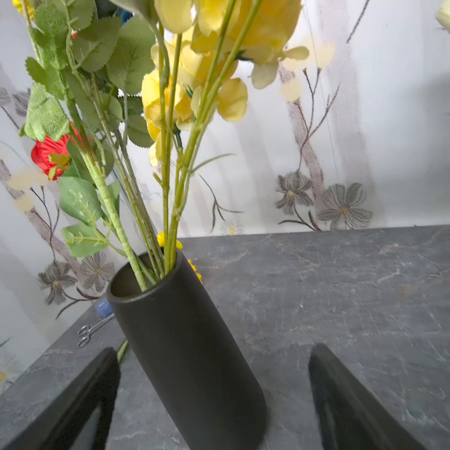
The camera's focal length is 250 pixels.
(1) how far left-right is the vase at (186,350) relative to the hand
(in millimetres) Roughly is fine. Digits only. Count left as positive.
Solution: 20
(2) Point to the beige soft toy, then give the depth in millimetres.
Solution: beige soft toy not found
